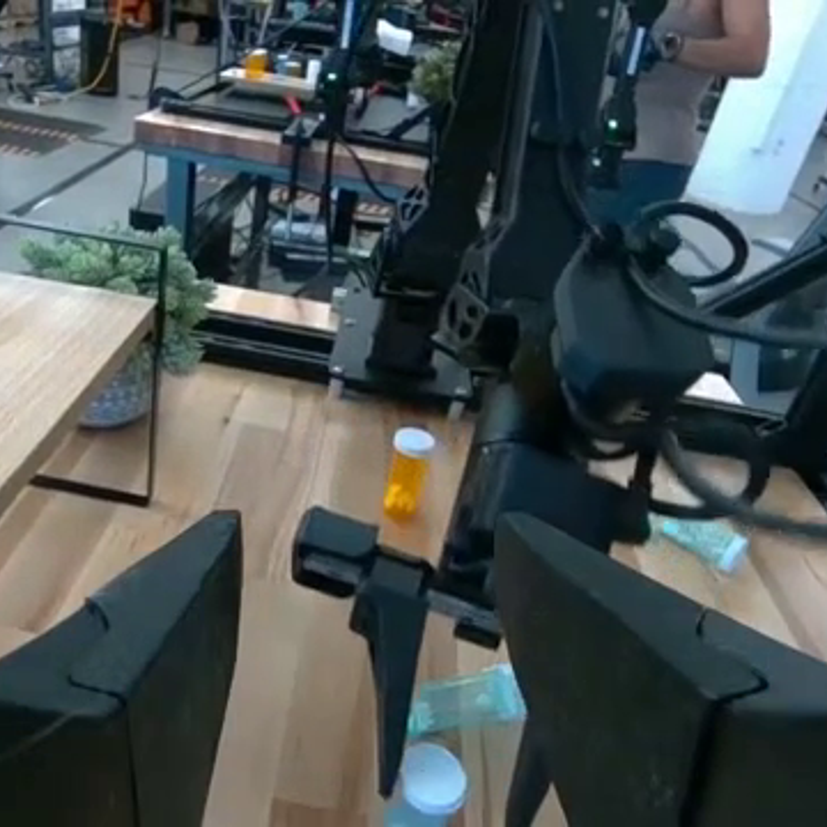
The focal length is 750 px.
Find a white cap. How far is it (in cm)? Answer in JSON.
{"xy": [435, 782], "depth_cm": 28.4}
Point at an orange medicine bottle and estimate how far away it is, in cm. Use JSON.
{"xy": [414, 444], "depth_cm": 49.5}
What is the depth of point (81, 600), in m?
0.42
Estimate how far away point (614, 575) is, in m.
0.08
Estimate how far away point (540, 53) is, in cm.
33.9
